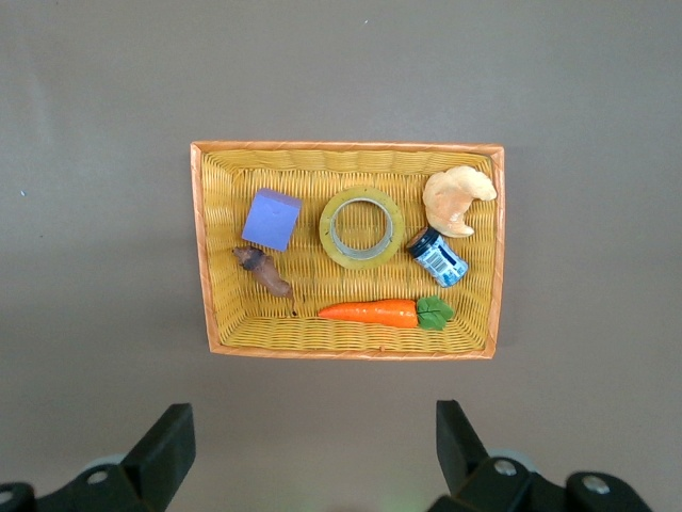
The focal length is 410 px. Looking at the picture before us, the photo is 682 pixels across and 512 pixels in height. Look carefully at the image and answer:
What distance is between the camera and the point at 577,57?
543 millimetres

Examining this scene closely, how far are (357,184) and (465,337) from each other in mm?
265

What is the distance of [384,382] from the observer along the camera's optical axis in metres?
0.633

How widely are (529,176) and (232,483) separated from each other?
0.660 metres

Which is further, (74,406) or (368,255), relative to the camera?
(74,406)

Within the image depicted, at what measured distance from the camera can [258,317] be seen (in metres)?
0.612

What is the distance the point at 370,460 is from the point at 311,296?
28.6cm

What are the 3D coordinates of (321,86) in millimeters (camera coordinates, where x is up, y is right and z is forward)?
(231, -30, 556)

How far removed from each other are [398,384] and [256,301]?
0.250 meters

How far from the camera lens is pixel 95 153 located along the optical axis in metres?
0.576

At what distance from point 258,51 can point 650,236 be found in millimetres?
608

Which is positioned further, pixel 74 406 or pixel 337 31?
pixel 74 406

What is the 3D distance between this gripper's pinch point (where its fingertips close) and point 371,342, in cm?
42.2

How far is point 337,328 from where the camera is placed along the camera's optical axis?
1.963ft

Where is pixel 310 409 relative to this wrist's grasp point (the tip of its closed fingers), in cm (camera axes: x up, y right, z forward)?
(-17.6, -4.0, 47.8)

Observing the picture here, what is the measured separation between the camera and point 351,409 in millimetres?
641

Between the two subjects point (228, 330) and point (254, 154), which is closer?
point (254, 154)

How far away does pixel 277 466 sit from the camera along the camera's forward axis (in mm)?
661

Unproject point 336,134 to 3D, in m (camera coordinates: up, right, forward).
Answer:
(0.169, -0.010, 0.568)

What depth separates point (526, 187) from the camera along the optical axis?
1.894 ft

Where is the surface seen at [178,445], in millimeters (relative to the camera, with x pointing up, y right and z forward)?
(-62, -54, 135)

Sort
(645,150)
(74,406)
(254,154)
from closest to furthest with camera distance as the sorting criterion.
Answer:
(254,154) < (645,150) < (74,406)

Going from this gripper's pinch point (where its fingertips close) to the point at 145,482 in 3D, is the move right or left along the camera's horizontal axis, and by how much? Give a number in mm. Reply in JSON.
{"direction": "left", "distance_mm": 44}

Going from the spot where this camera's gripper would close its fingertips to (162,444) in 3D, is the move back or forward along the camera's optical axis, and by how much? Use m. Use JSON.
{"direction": "back", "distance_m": 0.041}

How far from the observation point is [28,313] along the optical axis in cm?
62.1

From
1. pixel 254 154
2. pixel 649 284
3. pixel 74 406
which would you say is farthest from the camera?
pixel 74 406

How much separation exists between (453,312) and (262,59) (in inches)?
17.05
